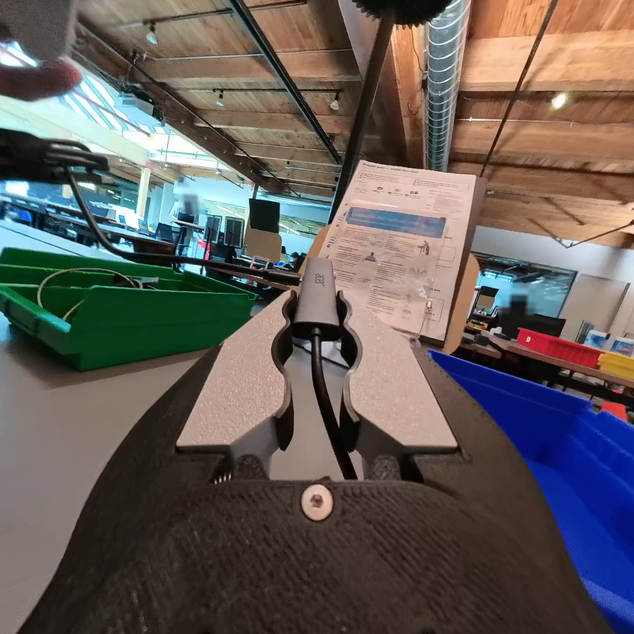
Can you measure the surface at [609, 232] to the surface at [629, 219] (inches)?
It's about 12.2 inches.
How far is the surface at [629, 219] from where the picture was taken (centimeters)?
It's roughly 472.3 centimeters from the lens.
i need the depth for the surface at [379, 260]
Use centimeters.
Roughly 55.3 centimeters.
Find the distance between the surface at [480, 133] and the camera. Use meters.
It's roughly 3.672 meters from the lens.
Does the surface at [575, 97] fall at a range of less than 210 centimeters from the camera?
no
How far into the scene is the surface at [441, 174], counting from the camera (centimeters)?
It's roughly 64.5 centimeters from the lens.
